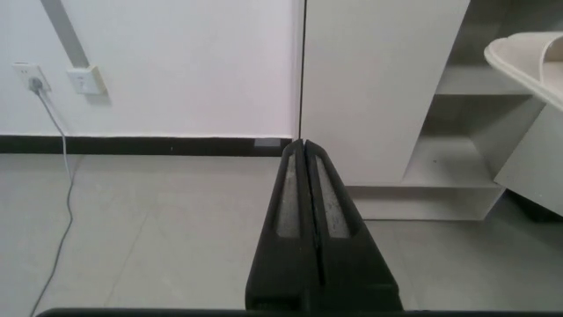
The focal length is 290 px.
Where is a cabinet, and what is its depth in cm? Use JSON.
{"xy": [378, 79], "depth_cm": 51.5}
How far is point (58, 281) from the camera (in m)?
0.668
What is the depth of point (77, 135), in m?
0.919
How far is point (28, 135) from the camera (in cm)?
92.1
